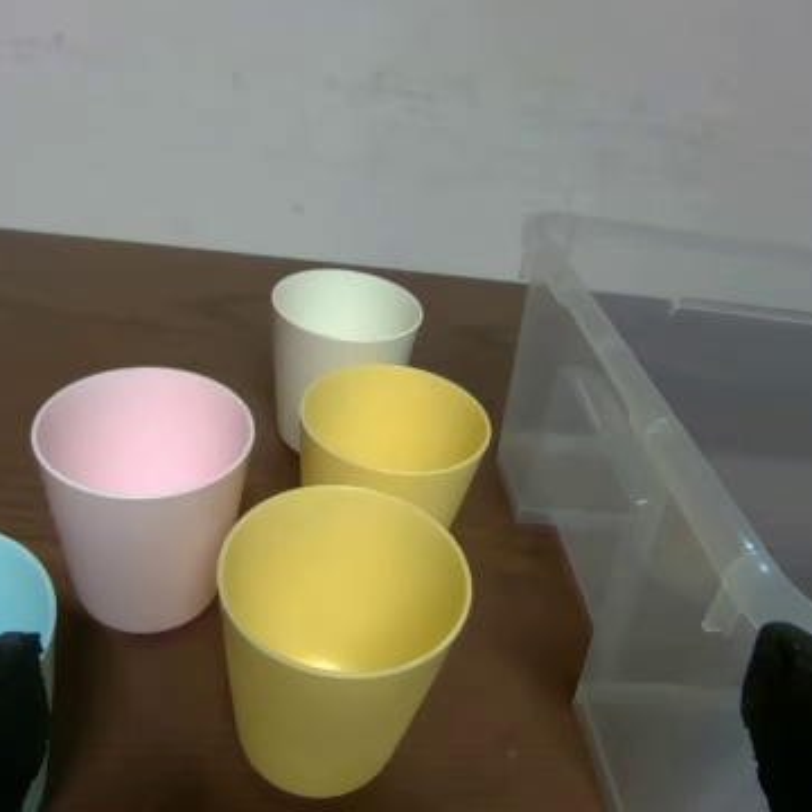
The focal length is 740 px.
**Question:** Is the pink cup @ <143, 431> narrow enough to fit in the gripper, which opens to 4 in? Return a boolean.
**Answer:** true

**Question:** Does the pink cup @ <143, 431> have to move farther from or closer to the camera to get to the container @ <799, 420>?
**Answer:** farther

**Question:** From the camera's view, to reach the pink cup @ <143, 431>, which way must the white cup @ <348, 314> travel horizontally?
**Answer:** left

